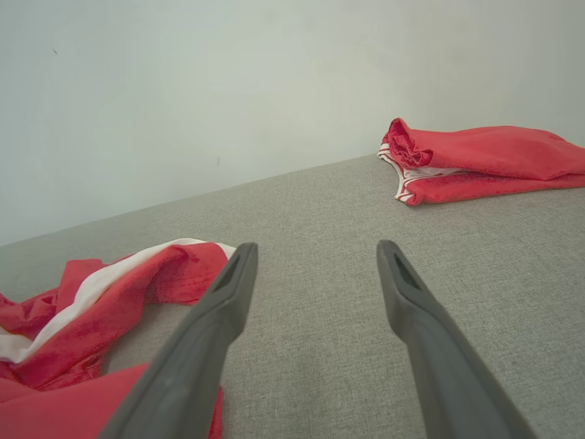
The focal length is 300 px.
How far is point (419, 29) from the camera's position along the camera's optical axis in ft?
1.671

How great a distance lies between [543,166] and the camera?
268mm

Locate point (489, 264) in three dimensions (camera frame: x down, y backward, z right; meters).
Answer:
(0.033, -0.204, 0.146)

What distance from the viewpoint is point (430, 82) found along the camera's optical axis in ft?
1.791

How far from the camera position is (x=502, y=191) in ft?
0.870

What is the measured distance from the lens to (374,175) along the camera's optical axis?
14.54 inches

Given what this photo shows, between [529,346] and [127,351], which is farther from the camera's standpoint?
[127,351]

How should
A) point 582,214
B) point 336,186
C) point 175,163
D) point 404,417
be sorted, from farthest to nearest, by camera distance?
point 175,163, point 336,186, point 582,214, point 404,417

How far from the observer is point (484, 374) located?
5.6 cm

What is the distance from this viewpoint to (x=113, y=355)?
21.7 centimetres

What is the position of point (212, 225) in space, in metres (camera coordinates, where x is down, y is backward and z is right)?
(0.007, -0.348, -0.089)

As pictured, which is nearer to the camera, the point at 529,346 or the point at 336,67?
the point at 529,346

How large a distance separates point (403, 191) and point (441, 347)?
0.862 ft

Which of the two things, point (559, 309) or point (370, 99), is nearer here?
point (559, 309)

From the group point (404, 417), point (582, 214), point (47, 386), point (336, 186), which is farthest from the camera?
point (336, 186)

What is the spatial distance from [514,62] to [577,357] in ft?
1.952

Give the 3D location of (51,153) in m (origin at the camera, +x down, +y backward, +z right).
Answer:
(-0.124, -0.616, -0.456)

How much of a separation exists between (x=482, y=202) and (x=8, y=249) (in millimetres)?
638

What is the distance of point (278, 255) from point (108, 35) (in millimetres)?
506

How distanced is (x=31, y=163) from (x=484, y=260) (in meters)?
0.781

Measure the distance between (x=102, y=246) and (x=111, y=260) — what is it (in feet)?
0.175

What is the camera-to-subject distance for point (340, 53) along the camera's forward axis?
530 millimetres

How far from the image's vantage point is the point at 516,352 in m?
0.149
